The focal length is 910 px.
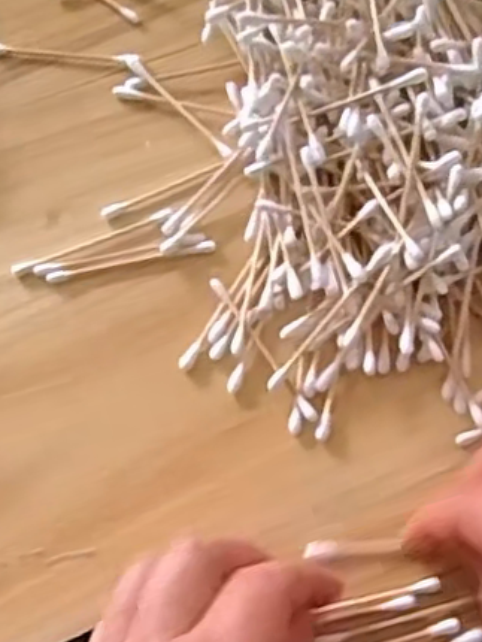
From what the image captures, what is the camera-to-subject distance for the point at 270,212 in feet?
1.203

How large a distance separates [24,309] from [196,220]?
3.15 inches

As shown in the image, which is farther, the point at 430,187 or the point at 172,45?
the point at 172,45

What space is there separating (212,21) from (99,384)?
0.562 feet

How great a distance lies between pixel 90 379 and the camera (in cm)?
36.0

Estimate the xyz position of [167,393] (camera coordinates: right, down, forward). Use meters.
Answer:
(-0.029, 0.029, 0.357)

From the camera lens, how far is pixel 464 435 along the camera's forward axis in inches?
13.53

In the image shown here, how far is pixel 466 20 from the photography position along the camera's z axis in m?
0.374

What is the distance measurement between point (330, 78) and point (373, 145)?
38mm

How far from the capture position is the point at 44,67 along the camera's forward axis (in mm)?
416

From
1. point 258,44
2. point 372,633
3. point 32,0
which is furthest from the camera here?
point 32,0

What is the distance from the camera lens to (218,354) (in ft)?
1.178

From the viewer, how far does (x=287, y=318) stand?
36.3cm

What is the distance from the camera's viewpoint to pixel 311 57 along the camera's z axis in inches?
14.79

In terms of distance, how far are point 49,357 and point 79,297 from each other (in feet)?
0.091

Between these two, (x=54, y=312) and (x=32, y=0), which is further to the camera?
(x=32, y=0)

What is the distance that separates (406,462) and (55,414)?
137mm

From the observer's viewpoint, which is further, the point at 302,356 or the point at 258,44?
the point at 258,44

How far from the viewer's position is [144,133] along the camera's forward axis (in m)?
0.402

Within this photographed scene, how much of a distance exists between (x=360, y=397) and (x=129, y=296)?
10.2 cm

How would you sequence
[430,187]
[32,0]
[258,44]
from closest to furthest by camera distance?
[430,187] → [258,44] → [32,0]

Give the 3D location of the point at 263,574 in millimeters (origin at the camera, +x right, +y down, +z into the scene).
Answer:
(7, 79, 283)

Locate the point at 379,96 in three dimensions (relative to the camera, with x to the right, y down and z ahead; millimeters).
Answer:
(56, -90, 365)
